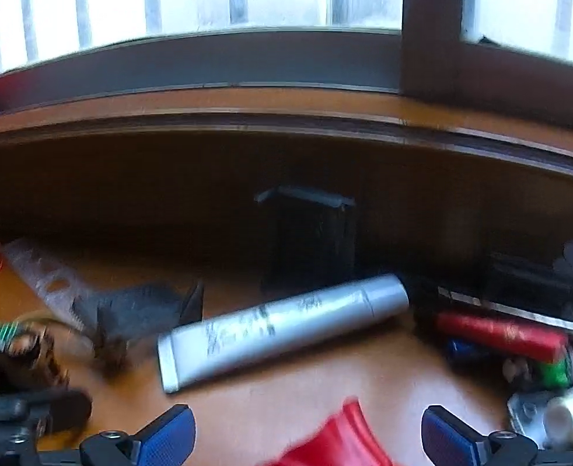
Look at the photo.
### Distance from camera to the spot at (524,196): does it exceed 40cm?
No

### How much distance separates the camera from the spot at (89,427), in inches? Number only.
6.7

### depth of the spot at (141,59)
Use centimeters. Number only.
40.6

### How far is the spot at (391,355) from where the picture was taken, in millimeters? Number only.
208

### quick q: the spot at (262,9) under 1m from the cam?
Yes

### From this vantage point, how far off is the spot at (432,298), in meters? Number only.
0.216

